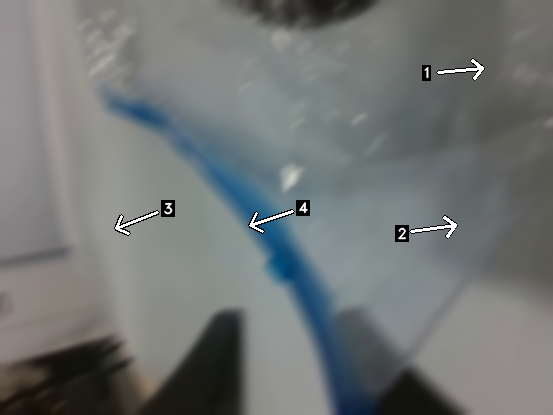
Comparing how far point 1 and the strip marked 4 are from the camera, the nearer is point 1.
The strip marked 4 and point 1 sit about 0.129 meters from each other.
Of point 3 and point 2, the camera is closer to point 2.
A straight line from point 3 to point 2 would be 0.360 meters long.
